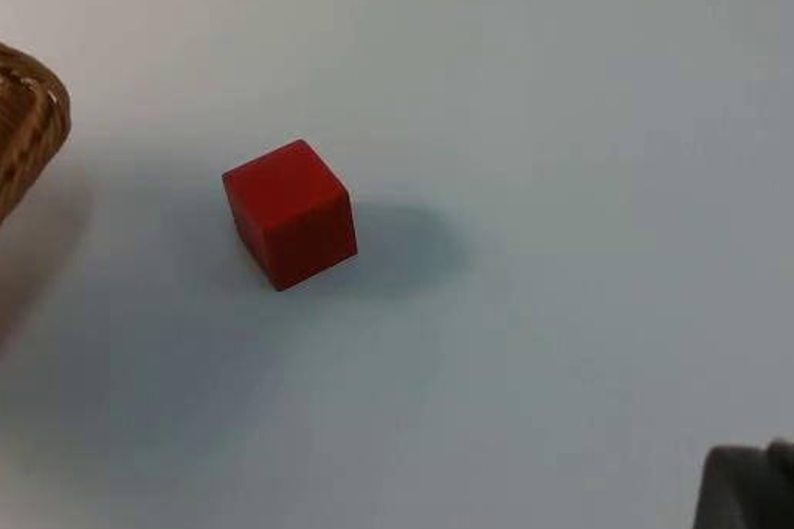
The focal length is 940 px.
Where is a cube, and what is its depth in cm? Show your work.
Pixel: (292, 211)
Opposite edges: (265, 156), (322, 270)
Size in the image = √((322 - 265)² + (270 - 156)²) = 127 px
Real size ≈ 6.7 cm
Distance from the camera = focal length × real size / size in the image = 940 × 6.7 / 127 = 49.6 cm
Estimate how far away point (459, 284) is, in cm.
49.8
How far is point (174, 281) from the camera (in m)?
0.51
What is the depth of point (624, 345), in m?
0.47
